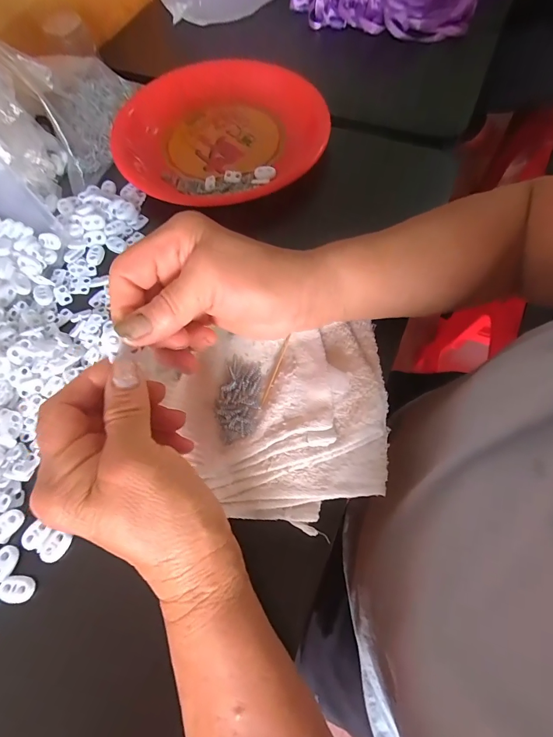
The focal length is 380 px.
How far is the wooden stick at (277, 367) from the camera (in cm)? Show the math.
Opposite edges: (290, 335), (261, 405)
Real size ≈ 5.8 cm
Size in the image = sqrt((290 - 261)^2 + (405 - 335)^2) = 76 px
Distance from the camera = focal length * real size / size in the image = 380 * 5.8 / 76 = 29.0 cm
